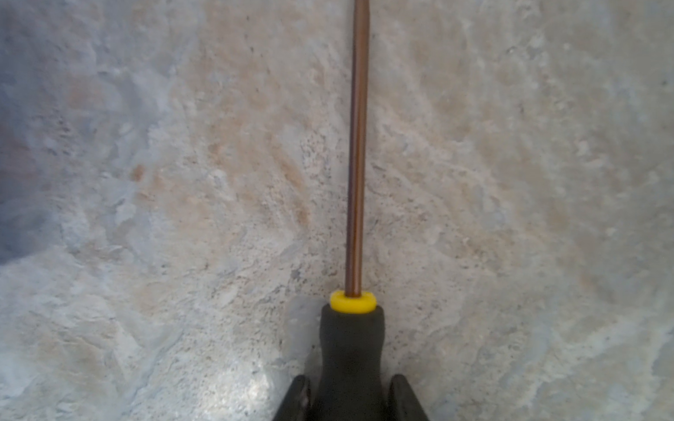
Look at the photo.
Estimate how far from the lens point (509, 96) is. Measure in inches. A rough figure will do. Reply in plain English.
Seen from the camera, point (509, 96) lies at a depth of 3 inches.
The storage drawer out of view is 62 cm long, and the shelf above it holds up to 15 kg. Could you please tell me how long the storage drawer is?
62 cm
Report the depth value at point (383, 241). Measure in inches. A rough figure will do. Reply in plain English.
Looking through the camera, point (383, 241) is about 4 inches away.
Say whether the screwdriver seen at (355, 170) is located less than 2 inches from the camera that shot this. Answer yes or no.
No
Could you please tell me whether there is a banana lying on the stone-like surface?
No, there is no banana on the surface.
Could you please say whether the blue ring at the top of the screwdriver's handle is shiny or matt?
The ring is yellow, not blue.
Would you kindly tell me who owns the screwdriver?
I can't tell from the photo who owns the screwdriver.
